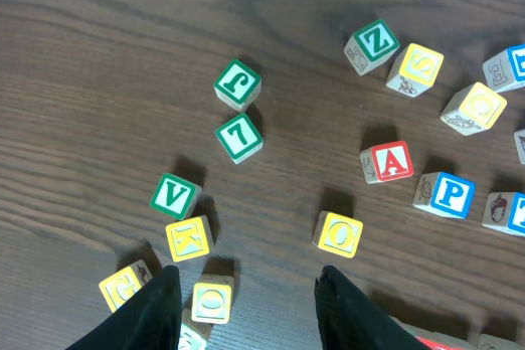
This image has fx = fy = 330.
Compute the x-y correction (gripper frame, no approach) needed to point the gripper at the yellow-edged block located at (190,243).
Move the gripper 4.3 centimetres to the left and 9.6 centimetres down.
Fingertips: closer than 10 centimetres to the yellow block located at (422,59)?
no
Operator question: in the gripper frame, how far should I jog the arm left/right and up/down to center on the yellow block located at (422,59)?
To center the yellow block located at (422,59) on the tool axis, the gripper moves 14.7 centimetres to the right and 3.5 centimetres up.
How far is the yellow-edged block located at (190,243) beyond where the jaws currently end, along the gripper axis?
Close to 13.7 centimetres.
